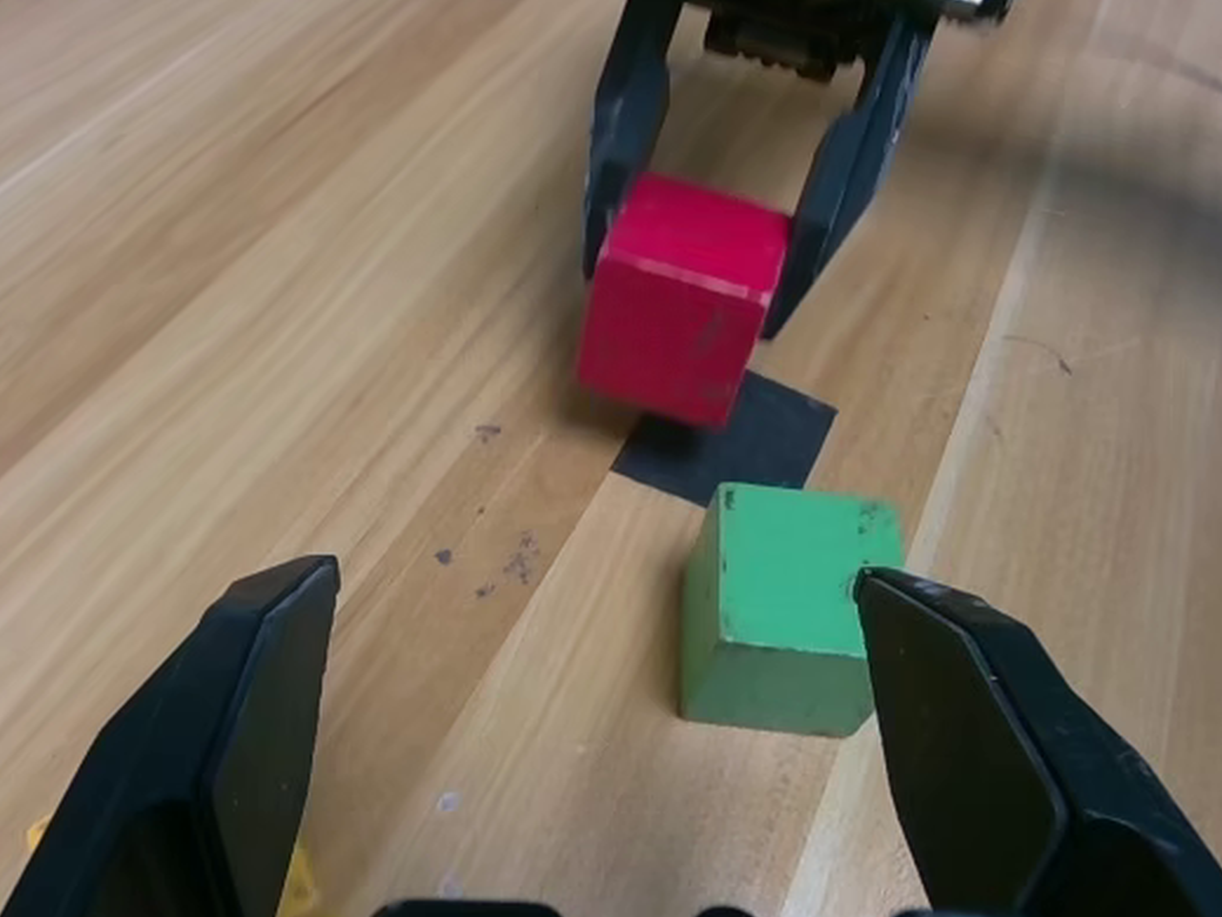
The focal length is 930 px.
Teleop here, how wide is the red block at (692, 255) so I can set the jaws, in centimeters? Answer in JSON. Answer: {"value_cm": 4}
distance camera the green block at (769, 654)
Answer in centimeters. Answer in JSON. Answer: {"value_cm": 18}
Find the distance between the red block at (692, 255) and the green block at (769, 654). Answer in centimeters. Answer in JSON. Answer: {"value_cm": 9}
